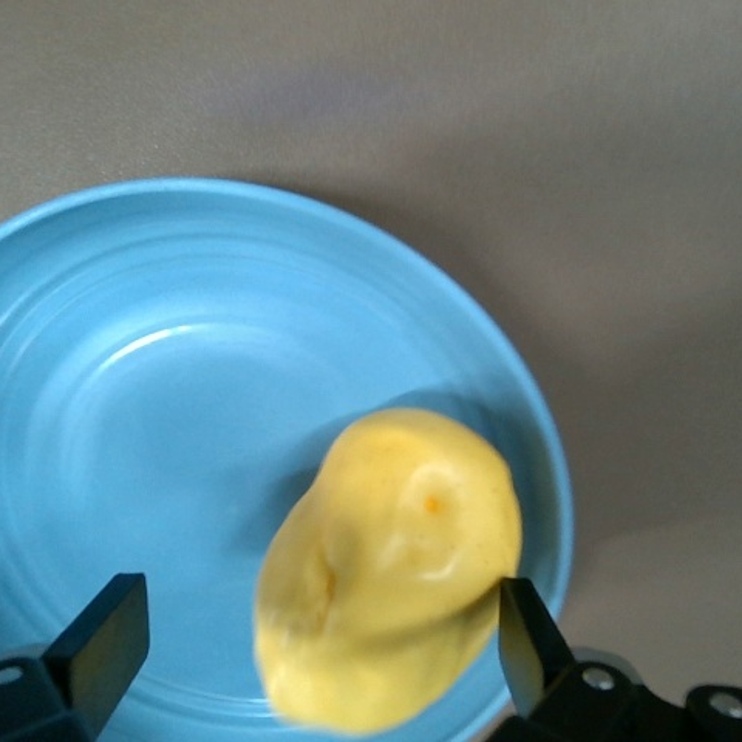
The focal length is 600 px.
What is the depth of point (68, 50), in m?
0.159
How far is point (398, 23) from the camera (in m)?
0.152
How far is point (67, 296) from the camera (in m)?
0.167
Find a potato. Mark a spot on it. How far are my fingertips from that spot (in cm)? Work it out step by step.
Where the fingertips would meet: at (329, 591), depth ≈ 16.4 cm
Potato: at (388, 565), depth ≈ 14.1 cm
Forward = object depth - fingertip depth = 14.1 - 16.4 = -2.3 cm
Right of the fingertips ≈ 1.6 cm
Down from the fingertips ≈ -1.4 cm
Distance = √(forward² + right² + down²) = √((-2.3)² + 1.6² + (-1.4)²) = 3.1 cm
